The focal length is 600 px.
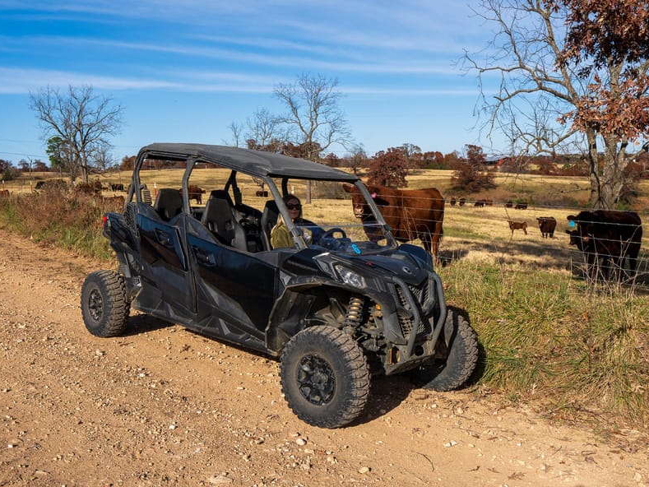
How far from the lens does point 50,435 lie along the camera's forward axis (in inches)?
173

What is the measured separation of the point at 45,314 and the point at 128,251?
82.4 inches

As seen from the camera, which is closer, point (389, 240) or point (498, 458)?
point (498, 458)

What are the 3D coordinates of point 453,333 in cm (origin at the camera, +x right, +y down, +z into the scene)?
(118, 82, 547)

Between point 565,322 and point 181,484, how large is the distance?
4.21m

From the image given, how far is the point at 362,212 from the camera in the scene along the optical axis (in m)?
9.53

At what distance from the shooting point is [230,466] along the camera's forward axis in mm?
4108

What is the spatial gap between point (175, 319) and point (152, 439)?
1832 mm

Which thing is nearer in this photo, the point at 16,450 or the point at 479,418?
the point at 16,450

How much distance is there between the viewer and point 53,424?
4.60 meters

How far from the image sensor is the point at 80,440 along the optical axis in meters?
4.36

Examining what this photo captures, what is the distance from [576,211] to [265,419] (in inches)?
1155

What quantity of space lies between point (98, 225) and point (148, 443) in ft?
33.9

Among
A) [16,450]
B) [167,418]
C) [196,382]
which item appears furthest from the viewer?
[196,382]

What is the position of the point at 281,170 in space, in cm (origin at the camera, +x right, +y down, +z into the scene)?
(-39, -67, 550)

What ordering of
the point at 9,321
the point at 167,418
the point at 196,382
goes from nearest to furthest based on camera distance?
the point at 167,418, the point at 196,382, the point at 9,321

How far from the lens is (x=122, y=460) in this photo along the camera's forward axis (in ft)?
13.5

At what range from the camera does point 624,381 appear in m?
5.48

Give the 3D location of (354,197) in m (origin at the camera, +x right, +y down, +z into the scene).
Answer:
(0.50, -0.79, 10.11)

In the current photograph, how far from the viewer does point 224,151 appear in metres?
5.93

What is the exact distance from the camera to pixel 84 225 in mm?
14016

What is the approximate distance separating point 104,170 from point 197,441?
157 ft
